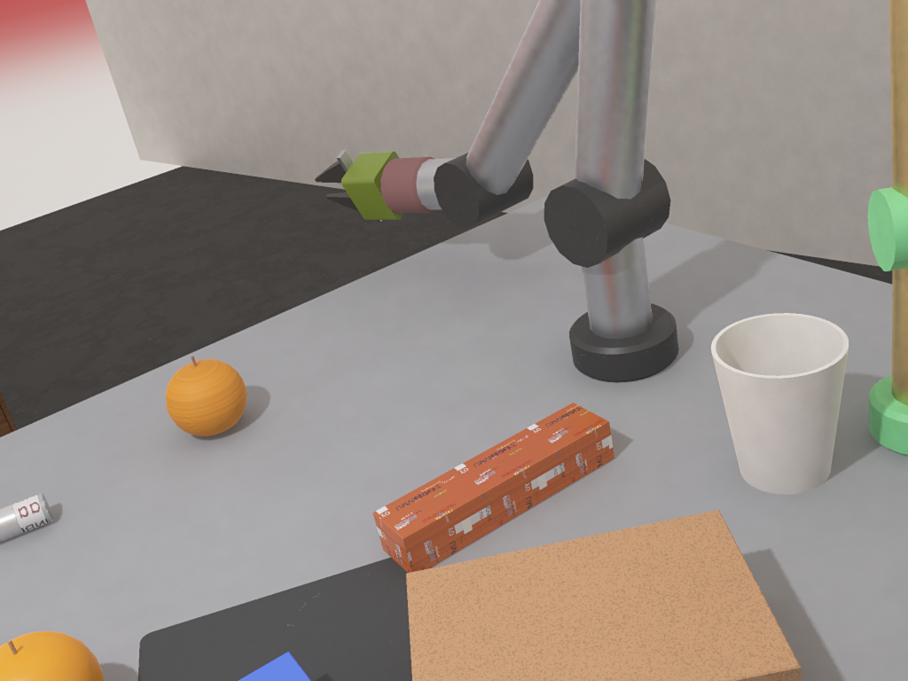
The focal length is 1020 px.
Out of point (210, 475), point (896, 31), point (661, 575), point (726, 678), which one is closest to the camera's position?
point (726, 678)

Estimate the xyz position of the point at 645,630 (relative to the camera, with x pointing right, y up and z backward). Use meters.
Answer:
(0.103, -0.155, -0.550)

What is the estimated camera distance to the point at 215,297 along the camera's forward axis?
344.0 cm

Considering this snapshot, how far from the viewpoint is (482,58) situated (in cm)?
336.9

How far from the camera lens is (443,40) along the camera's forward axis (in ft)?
11.31

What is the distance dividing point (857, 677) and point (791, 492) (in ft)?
0.56

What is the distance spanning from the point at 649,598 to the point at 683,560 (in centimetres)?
3.6

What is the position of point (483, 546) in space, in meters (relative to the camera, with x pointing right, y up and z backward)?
(0.021, -0.149, -0.739)

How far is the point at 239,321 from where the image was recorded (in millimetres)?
3228

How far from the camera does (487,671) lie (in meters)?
0.55

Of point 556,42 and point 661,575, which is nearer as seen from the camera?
point 661,575

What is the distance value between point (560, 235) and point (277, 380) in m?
0.34

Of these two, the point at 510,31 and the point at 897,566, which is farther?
the point at 510,31

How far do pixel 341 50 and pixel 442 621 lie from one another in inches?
137.58

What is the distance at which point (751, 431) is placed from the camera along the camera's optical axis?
70.6 centimetres

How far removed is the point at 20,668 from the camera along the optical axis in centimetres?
60.9

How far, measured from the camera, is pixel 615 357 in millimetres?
886

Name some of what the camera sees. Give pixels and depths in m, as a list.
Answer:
- cup [785, 407]: 0.681 m
